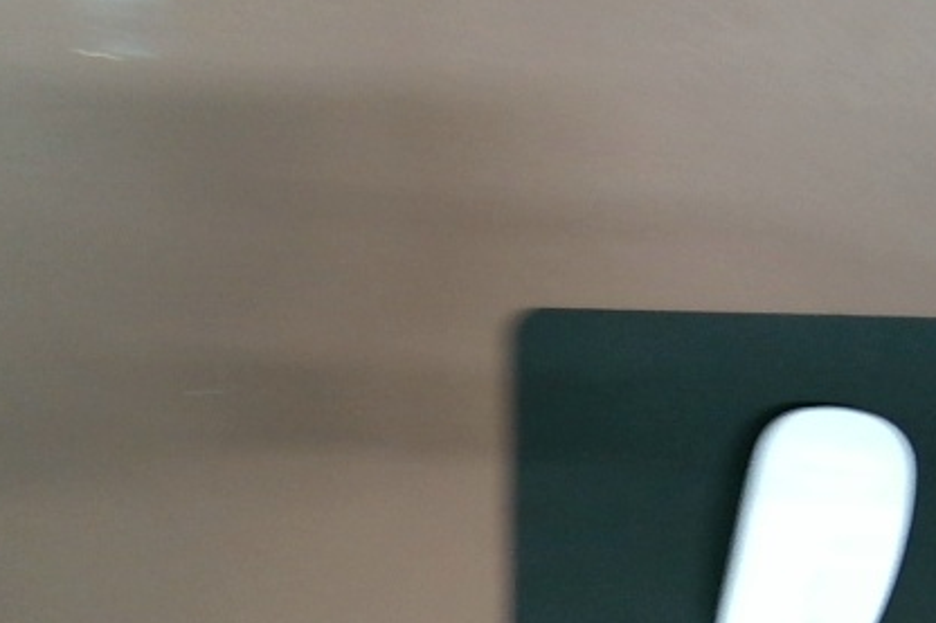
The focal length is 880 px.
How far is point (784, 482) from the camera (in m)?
0.323
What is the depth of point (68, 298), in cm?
31.2
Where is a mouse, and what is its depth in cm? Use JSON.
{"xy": [826, 504], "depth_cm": 32.5}
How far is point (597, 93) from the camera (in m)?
0.283
